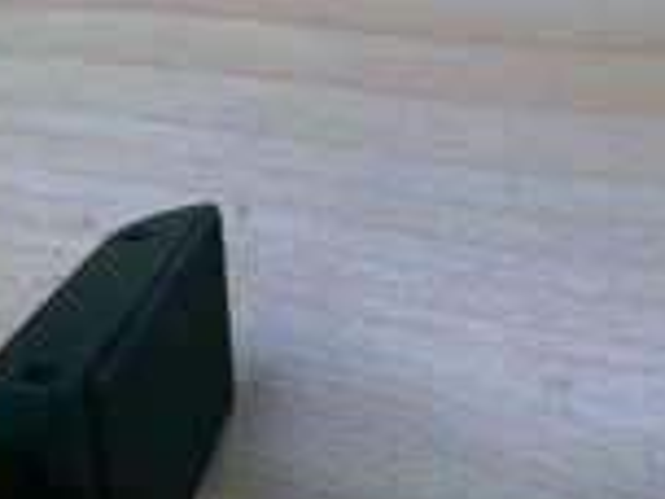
**Question:** Where along the depth axis is point x=133, y=312, counting from the camera?
[A] 3.0in
[B] 1.5in
**Answer:** A

**Question:** Where along the depth axis is point x=229, y=453, counting from the camera?
[A] 5.9in
[B] 8.2in
[C] 4.2in
**Answer:** C

**Question:** Where along the depth axis is point x=439, y=334, counting from the camera?
[A] 8.7in
[B] 4.3in
**Answer:** B

**Question:** Where along the depth axis is point x=15, y=409, counting from the camera?
[A] 1.3in
[B] 5.3in
[C] 10.8in
[D] 2.6in
**Answer:** D

